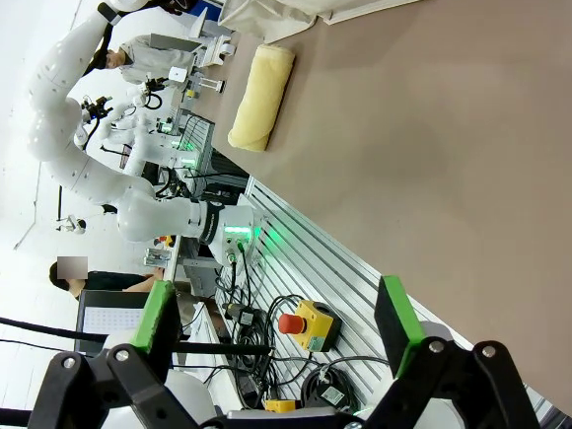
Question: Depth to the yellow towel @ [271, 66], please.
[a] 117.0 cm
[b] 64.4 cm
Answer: b

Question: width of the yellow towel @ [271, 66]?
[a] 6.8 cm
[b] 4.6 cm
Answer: a

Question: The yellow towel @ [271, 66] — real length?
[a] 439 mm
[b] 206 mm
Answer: b

